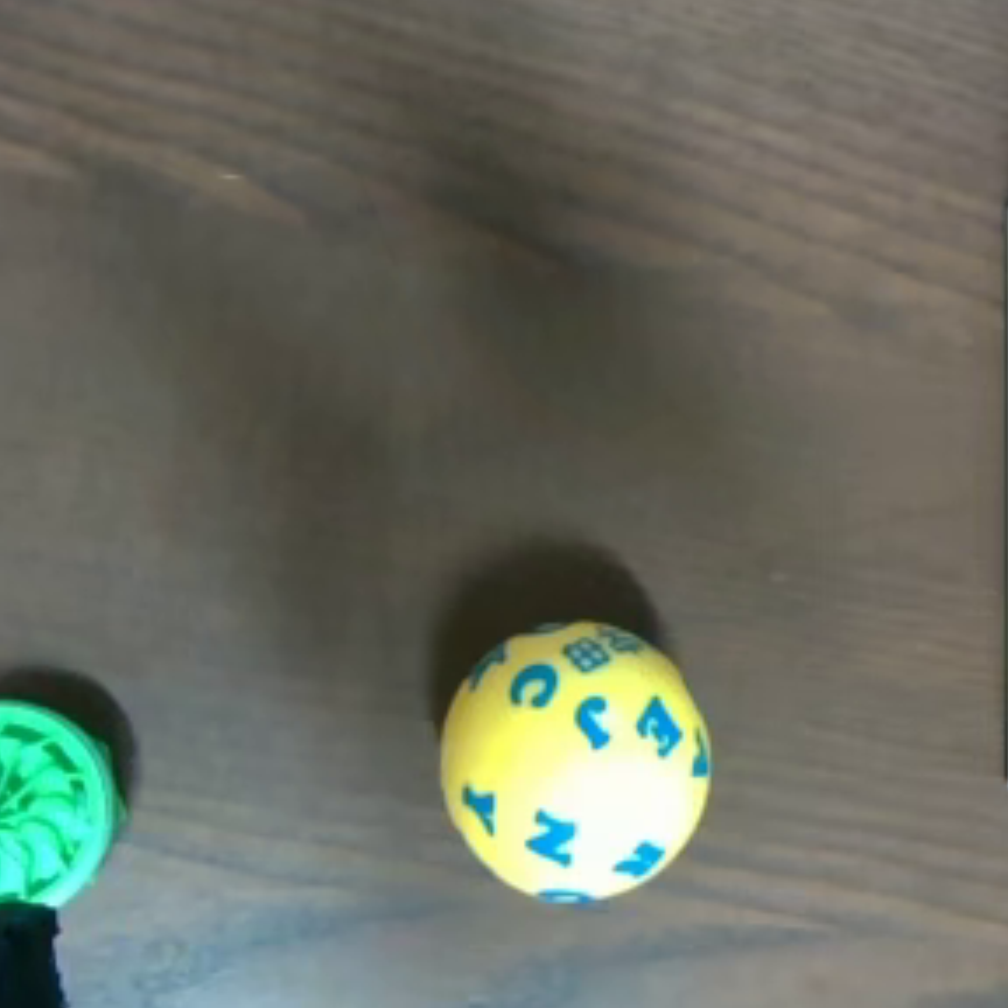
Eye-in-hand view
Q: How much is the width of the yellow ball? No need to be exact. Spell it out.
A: six centimetres
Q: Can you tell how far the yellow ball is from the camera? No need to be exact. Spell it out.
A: twenty-five centimetres
